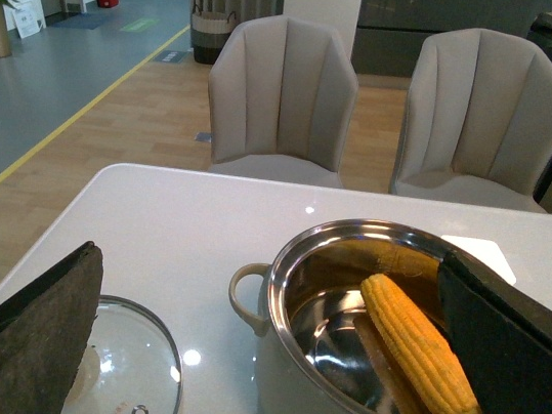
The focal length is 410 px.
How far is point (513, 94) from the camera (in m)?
1.225
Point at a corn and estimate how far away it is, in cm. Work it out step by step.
Pixel: (419, 347)
Edge pixels: (397, 362), (440, 334)
Span in the image = sqrt((440 - 397)^2 + (362 - 334)^2) = 51 px
Real span ≈ 4.8 cm
Depth = focal length * real span / span in the image = 410 * 4.8 / 51 = 38.6 cm
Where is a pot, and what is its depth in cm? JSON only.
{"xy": [337, 368], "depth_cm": 42.3}
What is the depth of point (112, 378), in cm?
44.8
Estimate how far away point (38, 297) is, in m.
0.076
